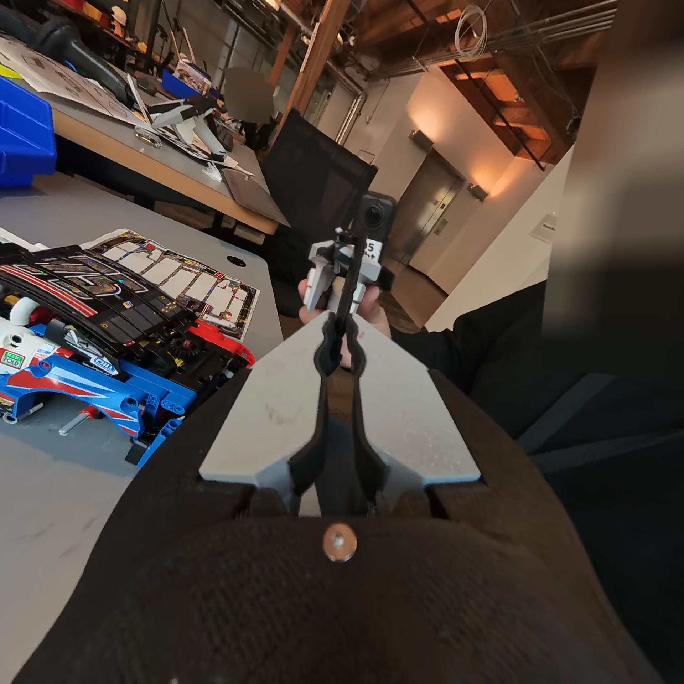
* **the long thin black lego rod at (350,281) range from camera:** 14.9 centimeters.
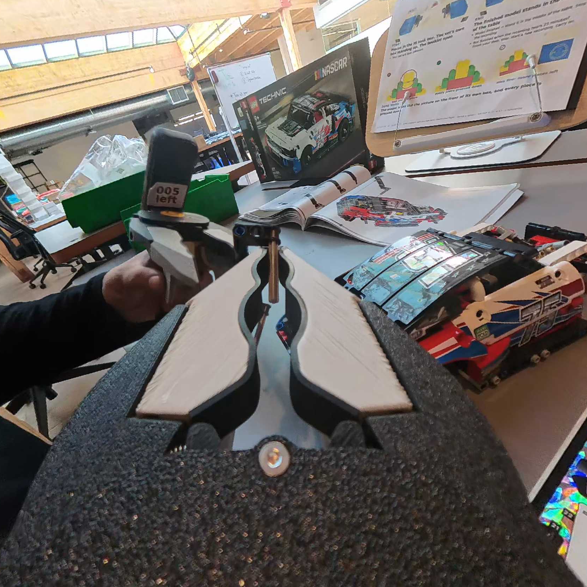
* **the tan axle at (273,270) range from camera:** 13.1 centimeters.
